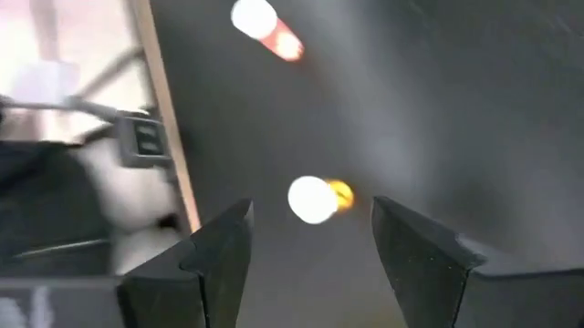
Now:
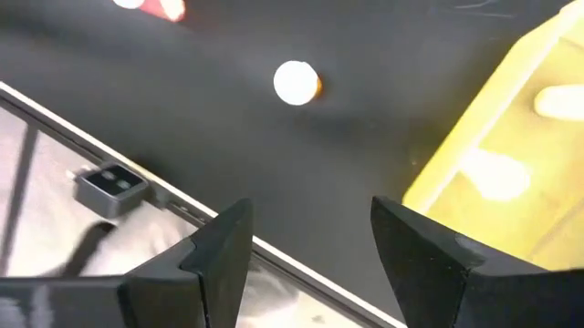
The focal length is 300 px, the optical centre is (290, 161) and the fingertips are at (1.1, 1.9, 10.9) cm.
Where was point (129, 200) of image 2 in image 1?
[145, 160]
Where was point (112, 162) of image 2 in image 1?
[162, 121]
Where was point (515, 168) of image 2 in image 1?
out of view
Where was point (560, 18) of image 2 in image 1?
out of view
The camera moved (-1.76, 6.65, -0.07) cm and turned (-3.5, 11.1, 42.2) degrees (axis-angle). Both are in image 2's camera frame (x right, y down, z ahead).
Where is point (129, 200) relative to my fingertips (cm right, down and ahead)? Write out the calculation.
Same point in image 1: (145, 160)
Lens distortion: small
With the camera's turn undone = (145, 160) rotated by (3.5, -11.1, -42.2) degrees = (108, 272)
Shift in y = 272 − 200 = 72 px
Pixels from centre = 272 − 161 = 111 px
Depth = (focal length × move down − pixels from centre × move ahead) / shift = (300 × 6.65 − 111 × (-0.07)) / 72 = (1995 − (-7.77)) / 72 = 2002.77 / 72 = 27.8 cm
Right of the camera ≈ -15.1 cm
Down from the camera ≈ 3.7 cm
From the fingertips = (right, down, depth) − fingertips = (-15.1, 3.7, 27.8) − (1.1, 1.9, 10.9) = (-16.2, 1.8, 16.9) cm
If I closed now, would that point be between the fingertips? no
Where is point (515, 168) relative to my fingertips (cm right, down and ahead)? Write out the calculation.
Same point in image 1: out of view, so can't triangulate
Depth by eye ≈ 17.6 cm
Right of the camera ≈ 13.4 cm
Down from the camera ≈ 0.4 cm
From the fingertips = (right, down, depth) − fingertips = (13.4, 0.4, 17.6) − (1.1, 1.9, 10.9) = (12.3, -1.5, 6.7) cm
If I closed now, would that point be between the fingertips? no
